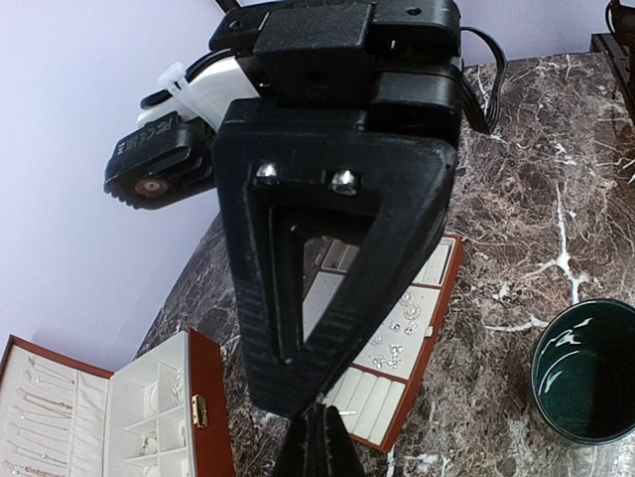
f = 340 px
What is the distance between the point at (222, 255) and the point at (544, 364), measured point to point?
(a) 49 centimetres
(b) 31 centimetres
-> (a) 49 centimetres
In the actual world, the point at (204, 297) is how far from the point at (605, 272)?
(a) 11 centimetres
(b) 24 centimetres
(c) 53 centimetres
(d) 115 centimetres
-> (c) 53 centimetres
Need the closer of the point at (194, 377) and the point at (458, 296) to the camera.
(a) the point at (194, 377)
(b) the point at (458, 296)
-> (b) the point at (458, 296)
